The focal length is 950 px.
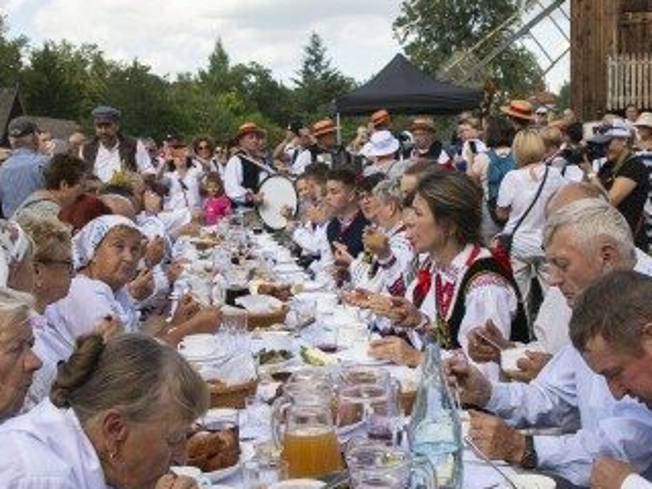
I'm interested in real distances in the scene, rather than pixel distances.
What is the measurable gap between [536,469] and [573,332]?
689 millimetres

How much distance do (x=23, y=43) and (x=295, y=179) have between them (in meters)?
57.2

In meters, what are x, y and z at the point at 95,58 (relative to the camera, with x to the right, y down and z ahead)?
(-17.34, -13.95, 71.88)

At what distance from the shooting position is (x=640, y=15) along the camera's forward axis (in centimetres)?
2160

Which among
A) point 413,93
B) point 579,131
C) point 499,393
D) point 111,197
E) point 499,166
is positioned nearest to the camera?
point 499,393

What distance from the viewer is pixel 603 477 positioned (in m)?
2.55

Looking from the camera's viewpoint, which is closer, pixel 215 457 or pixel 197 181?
pixel 215 457

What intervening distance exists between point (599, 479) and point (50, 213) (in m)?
3.05

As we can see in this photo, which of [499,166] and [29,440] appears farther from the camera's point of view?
[499,166]

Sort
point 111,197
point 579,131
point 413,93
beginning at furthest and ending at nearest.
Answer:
1. point 413,93
2. point 579,131
3. point 111,197

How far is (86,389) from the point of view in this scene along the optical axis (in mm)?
2308

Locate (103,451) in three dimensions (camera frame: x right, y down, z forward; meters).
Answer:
(-0.54, 0.50, 2.28)

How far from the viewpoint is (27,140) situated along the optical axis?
9528 mm

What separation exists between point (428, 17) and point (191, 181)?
61785mm

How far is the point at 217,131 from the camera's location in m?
68.5

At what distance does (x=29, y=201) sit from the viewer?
19.1 feet

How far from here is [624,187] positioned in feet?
28.4

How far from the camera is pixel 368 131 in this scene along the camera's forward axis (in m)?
19.9

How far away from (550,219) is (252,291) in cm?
317

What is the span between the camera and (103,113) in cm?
1170

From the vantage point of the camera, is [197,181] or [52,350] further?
[197,181]

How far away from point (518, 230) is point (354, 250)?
147 cm

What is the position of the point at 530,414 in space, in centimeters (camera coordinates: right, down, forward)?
(84, 70, 387)
